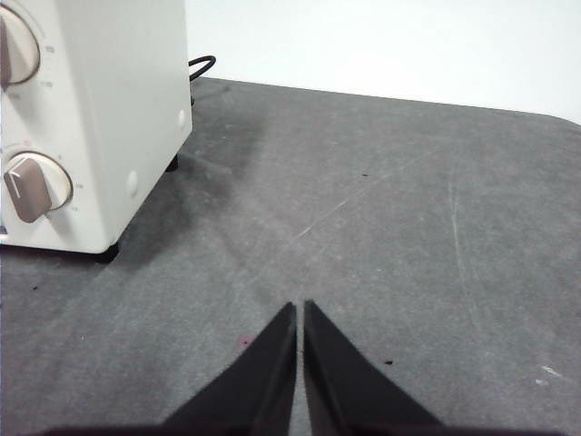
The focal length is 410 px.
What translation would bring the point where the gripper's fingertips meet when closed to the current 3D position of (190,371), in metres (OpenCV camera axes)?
(-0.062, 0.058, 0.109)

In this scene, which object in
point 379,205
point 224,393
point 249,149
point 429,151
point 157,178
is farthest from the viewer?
point 429,151

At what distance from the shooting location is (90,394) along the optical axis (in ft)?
0.707

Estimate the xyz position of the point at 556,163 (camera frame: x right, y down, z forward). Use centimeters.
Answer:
(33.3, -6.8, 52.9)

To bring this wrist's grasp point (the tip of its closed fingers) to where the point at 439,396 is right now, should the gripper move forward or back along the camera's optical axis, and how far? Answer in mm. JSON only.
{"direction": "forward", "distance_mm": 112}

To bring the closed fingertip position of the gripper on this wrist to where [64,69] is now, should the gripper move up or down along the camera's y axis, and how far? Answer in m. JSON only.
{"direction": "up", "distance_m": 0.101}

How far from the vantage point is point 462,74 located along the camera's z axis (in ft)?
2.114

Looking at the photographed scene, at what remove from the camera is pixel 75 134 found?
220 mm

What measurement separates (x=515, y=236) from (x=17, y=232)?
0.395 metres

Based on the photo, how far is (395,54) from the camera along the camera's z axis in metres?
0.635

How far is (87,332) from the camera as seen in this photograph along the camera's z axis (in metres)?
0.247

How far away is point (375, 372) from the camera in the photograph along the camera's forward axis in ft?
0.267

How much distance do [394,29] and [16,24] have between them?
0.544m

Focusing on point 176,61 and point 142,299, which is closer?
point 142,299

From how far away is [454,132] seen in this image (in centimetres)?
58.9

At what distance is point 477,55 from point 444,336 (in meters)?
0.512

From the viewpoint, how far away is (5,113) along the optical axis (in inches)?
8.32

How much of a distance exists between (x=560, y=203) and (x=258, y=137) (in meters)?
0.347

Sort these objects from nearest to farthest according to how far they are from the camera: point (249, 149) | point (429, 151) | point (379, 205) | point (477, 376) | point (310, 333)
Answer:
1. point (310, 333)
2. point (477, 376)
3. point (379, 205)
4. point (249, 149)
5. point (429, 151)

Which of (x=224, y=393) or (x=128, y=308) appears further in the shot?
(x=128, y=308)

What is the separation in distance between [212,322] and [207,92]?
0.453 metres

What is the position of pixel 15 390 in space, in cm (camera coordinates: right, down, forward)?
(-14.7, 9.0, 21.3)

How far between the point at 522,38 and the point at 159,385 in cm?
66.4

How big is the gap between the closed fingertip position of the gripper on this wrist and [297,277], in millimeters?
183

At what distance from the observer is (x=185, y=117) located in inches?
15.47

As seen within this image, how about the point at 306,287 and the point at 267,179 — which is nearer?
the point at 306,287

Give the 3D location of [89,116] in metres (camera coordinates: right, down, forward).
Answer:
(-0.112, -0.054, 0.221)
